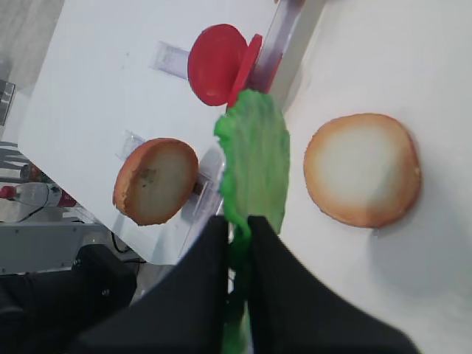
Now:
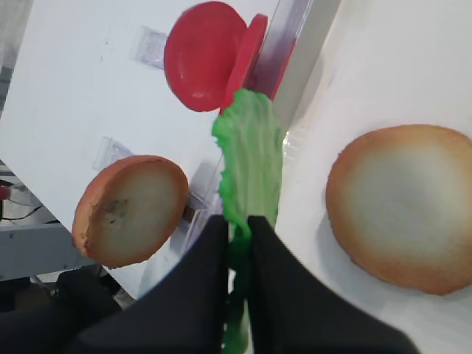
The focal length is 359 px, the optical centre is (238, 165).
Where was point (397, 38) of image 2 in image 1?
[354, 55]
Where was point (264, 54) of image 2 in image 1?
[259, 65]
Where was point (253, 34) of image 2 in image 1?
[252, 50]
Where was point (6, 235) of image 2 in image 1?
[12, 230]
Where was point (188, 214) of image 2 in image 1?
[197, 188]
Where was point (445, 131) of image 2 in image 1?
[383, 118]
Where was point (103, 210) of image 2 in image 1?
[139, 175]
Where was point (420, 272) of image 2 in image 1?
[366, 213]
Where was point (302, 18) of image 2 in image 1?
[288, 39]
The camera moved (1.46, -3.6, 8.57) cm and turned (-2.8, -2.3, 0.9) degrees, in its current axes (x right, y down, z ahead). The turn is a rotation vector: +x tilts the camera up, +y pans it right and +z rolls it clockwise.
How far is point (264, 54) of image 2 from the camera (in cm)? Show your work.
Same point in image 1: (259, 65)
Lens distortion: small
With the camera's turn undone = (259, 65) rotated by (2.8, 2.3, -0.9) degrees = (272, 45)
Parallax in y = 45 - 54 = -9 px, too small to triangulate
Depth ~ 28.8 cm
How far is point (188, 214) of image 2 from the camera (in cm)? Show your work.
Same point in image 1: (197, 188)
Lens distortion: small
With the camera's turn undone = (197, 188) rotated by (2.8, 2.3, -0.9) degrees = (212, 171)
Parallax in y = 171 - 214 = -43 px
Pixels from centre = 171 - 165 = 6 px
Depth = (focal length * move down - pixels from centre * move ahead) / parallax = (359 * (-3.6) - 6 * 8.57) / (-43) = (-1292.4 - 51.42) / (-43) = -1343.82 / (-43) = 31.3 cm
